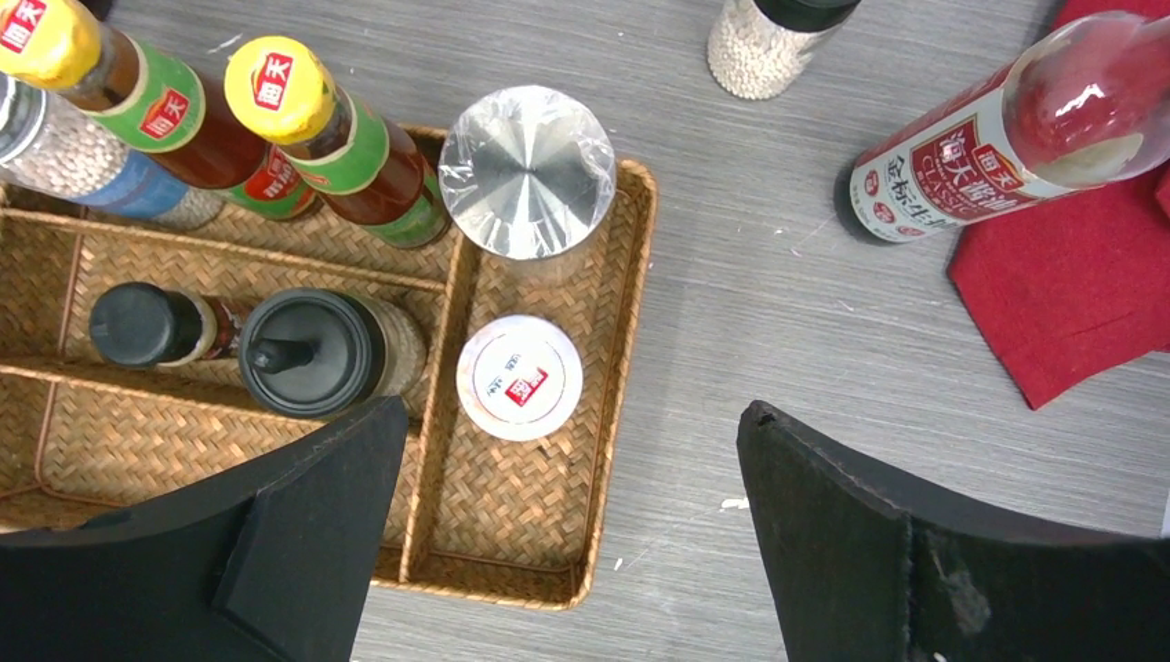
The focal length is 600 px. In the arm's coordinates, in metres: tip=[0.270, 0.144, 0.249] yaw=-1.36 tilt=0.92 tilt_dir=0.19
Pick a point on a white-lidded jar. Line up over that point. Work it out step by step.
White-lidded jar: pixel (518, 375)
Where the gripper would land: (565, 390)
Gap right in the picture ≈ -0.023 m
Gap up in the picture ≈ 0.007 m
Picture right, in the arm's axes = (cos(yaw), sin(yaw)) = (cos(-1.36), sin(-1.36)) = (0.209, -0.978)
Picture up, in the arm's axes = (-sin(yaw), cos(yaw)) = (0.978, 0.209)
Move = gap right · picture right + gap up · picture up = -0.023 · (0.209, -0.978) + 0.007 · (0.978, 0.209) = (0.002, 0.024) m
Goal = tip + move = (0.270, 0.144) + (0.002, 0.024) = (0.272, 0.168) m
Length of the move = √(0.002² + 0.024²) = 0.024 m
Lined up before moving (within 0.02 m)? 0.024 ≥ 0.02, so no
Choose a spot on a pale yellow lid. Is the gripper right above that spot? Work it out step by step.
Pale yellow lid: pixel (278, 82)
Where the gripper would land: (565, 390)
Gap right in the picture ≈ -0.093 m
Gap up in the picture ≈ 0.105 m
Picture right, in the arm's axes = (cos(yaw), sin(yaw)) = (cos(-1.36), sin(-1.36)) = (0.209, -0.978)
Picture up, in the arm's axes = (-sin(yaw), cos(yaw)) = (0.978, 0.209)
Move = gap right · picture right + gap up · picture up = -0.093 · (0.209, -0.978) + 0.105 · (0.978, 0.209) = (0.083, 0.113) m
Goal = tip + move = (0.270, 0.144) + (0.083, 0.113) = (0.353, 0.257) m
Length of the move = √(0.083² + 0.113²) = 0.140 m
Lined up (within 0.02 m)? 0.140 ≥ 0.02, so no
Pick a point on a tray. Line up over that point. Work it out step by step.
Tray: pixel (115, 433)
Where the gripper would land: (565, 390)
Gap right in the picture ≈ -0.288 m
Gap up in the picture ≈ -0.029 m
Picture right, in the arm's axes = (cos(yaw), sin(yaw)) = (cos(-1.36), sin(-1.36)) = (0.209, -0.978)
Picture up, in the arm's axes = (-sin(yaw), cos(yaw)) = (0.978, 0.209)
Move = gap right · picture right + gap up · picture up = -0.288 · (0.209, -0.978) + (-0.029) · (0.978, 0.209) = (-0.089, 0.276) m
Goal = tip + move = (0.270, 0.144) + (-0.089, 0.276) = (0.181, 0.420) m
Length of the move = √((-0.089)² + 0.276²) = 0.290 m
Lined up before moving (within 0.02 m)? 0.290 ≥ 0.02, so no
